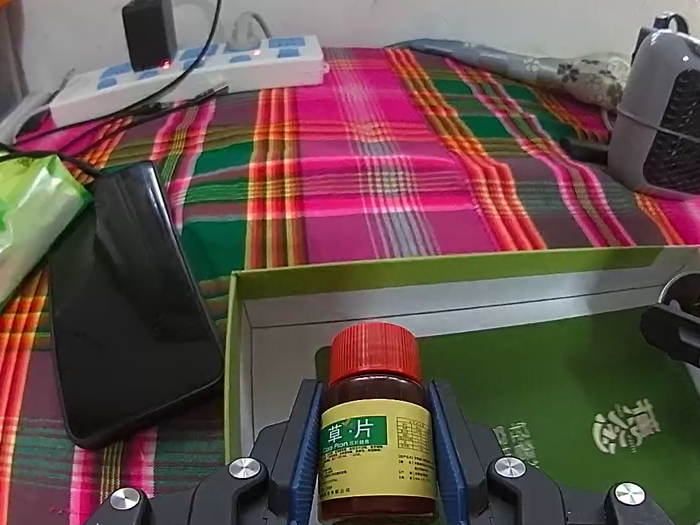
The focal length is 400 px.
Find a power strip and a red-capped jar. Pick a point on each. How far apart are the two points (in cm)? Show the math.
Power strip: pixel (280, 62), depth: about 28.9 cm
Red-capped jar: pixel (374, 440), depth: about 9.1 cm
Difference across the image: about 23.4 cm
Depth difference = 28.9 - 9.1 = 19.8 cm
Straight-line distance = sqrt(difference across the image^2 + depth difference^2) = sqrt(23.4^2 + 19.8^2) = 30.7 cm
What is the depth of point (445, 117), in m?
0.29
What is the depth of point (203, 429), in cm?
13.2
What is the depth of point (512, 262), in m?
0.15
